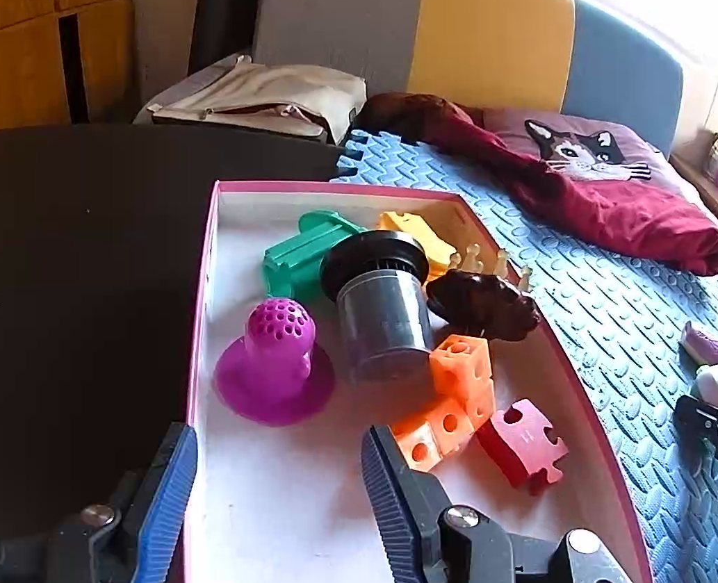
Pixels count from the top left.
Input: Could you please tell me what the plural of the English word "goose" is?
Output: Geese
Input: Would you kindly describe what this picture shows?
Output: A two-fingered gripper is held over a box of colourful small objects on a dark surface, with a blue textured mat and a cushion with a cat face behind it.
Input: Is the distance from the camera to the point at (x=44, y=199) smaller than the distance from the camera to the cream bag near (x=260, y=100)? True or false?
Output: True.
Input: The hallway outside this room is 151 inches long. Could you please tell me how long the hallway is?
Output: 151 inches
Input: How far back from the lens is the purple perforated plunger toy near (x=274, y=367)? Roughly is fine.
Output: ~18 cm.
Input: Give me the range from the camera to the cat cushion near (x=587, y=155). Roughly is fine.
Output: ~73 cm.
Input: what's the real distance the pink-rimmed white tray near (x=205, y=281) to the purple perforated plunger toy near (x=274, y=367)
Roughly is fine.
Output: ~7 cm.
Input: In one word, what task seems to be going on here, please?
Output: Sorting
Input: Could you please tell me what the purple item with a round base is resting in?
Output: A shallow white tray
